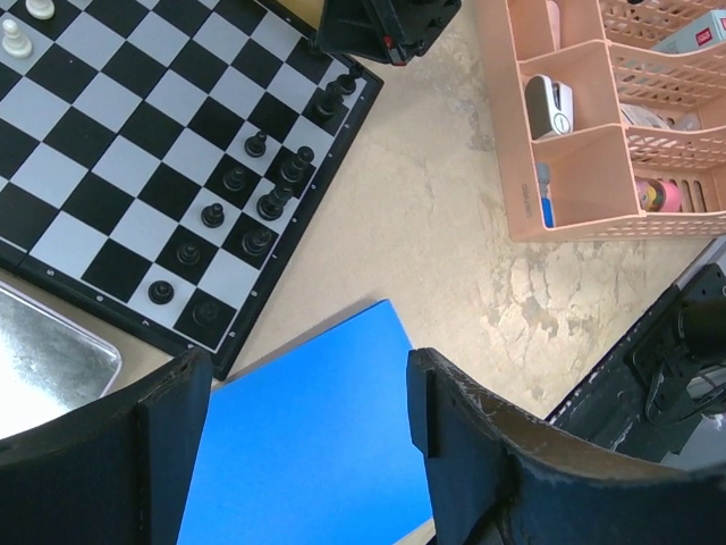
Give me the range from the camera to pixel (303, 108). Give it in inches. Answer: approx. 15.0 inches
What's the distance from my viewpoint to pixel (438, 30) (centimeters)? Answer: approx. 28.8 centimeters
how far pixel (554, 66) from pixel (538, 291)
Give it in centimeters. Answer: approx. 21.2 centimeters
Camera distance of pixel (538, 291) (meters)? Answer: approx. 0.473 meters
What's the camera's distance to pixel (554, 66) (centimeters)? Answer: approx. 46.7 centimeters
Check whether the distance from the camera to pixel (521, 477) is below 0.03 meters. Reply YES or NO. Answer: NO
